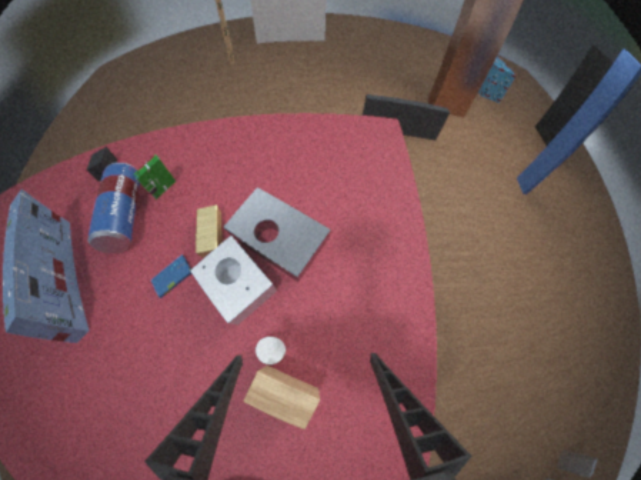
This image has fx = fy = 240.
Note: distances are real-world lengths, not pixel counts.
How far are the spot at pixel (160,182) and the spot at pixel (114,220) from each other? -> approx. 0.088m
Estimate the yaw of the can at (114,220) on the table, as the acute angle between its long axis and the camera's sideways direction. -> approx. 77°
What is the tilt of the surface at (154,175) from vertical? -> approx. 1°
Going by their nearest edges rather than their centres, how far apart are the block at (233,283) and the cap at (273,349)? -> approx. 0.031m
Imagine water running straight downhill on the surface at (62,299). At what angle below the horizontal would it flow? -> approx. 90°
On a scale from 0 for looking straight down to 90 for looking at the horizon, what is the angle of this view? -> approx. 23°
